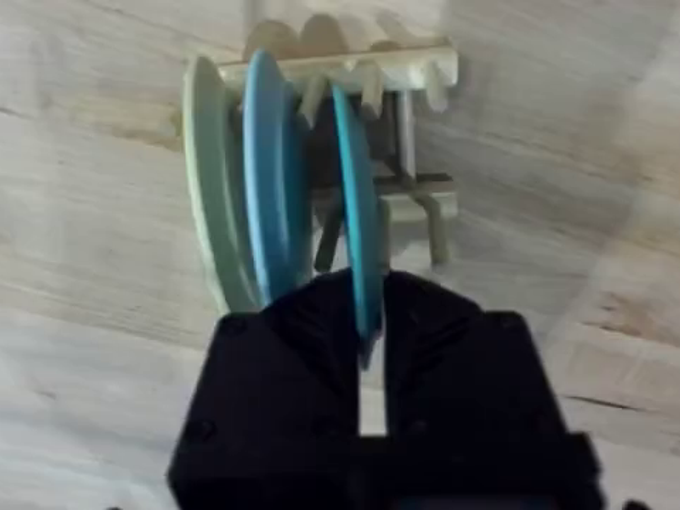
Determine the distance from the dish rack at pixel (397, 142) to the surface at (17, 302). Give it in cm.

26.5

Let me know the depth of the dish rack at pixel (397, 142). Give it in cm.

26.0

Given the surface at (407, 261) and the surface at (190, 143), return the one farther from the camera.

surface at (407, 261)

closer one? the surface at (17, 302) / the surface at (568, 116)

surface at (568, 116)

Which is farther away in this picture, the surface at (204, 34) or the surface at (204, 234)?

surface at (204, 34)

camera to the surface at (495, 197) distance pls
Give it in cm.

27.5

